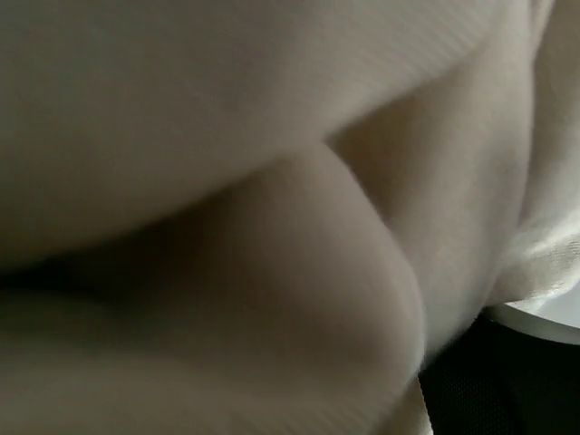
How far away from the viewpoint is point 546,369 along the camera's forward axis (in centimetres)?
6.1

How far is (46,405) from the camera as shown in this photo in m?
0.07

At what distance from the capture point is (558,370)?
58mm
